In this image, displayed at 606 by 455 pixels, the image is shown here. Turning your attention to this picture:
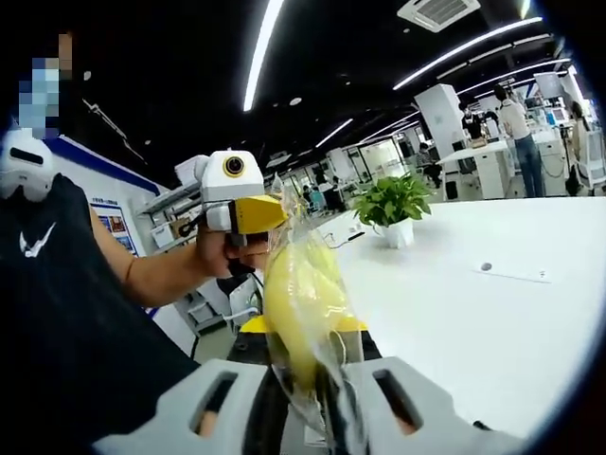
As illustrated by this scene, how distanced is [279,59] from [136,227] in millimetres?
2766

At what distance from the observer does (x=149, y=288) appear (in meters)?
0.27

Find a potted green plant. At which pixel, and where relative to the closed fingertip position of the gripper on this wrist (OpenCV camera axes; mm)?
(393,207), offset (339, -123, 603)

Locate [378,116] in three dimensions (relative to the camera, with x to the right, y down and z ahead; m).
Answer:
(2.125, -3.113, 4.863)

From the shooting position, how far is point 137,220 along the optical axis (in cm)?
194.3

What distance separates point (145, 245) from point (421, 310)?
9.149ft

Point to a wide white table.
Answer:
(492, 332)

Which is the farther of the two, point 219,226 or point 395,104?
point 395,104

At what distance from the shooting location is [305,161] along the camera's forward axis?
564.9cm

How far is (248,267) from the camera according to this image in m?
0.25

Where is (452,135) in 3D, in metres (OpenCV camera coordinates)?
(3.847, -2.323, 3.752)

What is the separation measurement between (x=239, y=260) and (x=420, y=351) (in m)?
0.42

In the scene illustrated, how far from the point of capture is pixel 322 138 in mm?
5225

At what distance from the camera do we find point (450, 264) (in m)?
0.53

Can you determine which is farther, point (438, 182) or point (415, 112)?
point (415, 112)

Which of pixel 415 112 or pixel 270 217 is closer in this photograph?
pixel 270 217

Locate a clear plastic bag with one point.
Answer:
(301, 296)

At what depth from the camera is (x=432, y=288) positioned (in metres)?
0.49

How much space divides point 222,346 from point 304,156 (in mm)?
5157

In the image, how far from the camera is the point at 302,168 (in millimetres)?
5640
